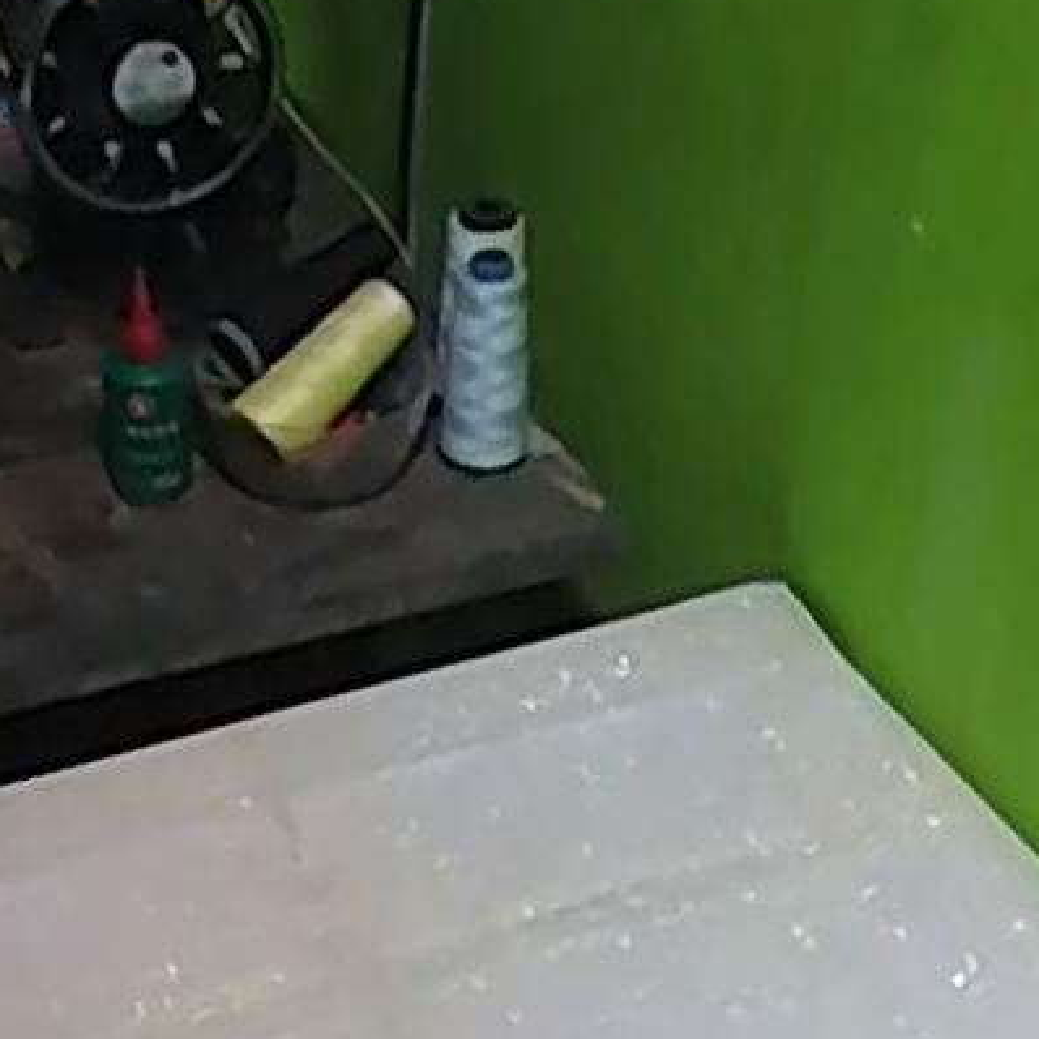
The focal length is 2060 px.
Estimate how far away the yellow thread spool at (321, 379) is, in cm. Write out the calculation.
Edges: (258, 434), (408, 298)
Actual size ≈ 10.2 cm
Apparent size = √((408 − 258)² + (434 − 298)²) = 202 px
Depth = focal length × actual size ÷ apparent size = 2060 × 10.2 ÷ 202 = 104.0 cm
